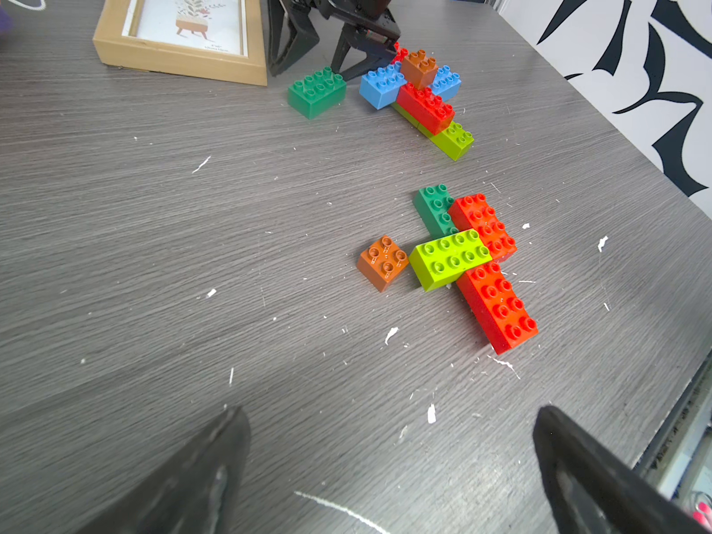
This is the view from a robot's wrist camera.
I need the image direction: is the loose dark green brick at pixel <317, 92> up or down from the orange-brown square at pixel <381, 263> in this shot?
=> up
Need to move the gripper away from the loose dark green brick at pixel <317, 92> — which way sideways should it go?
=> right
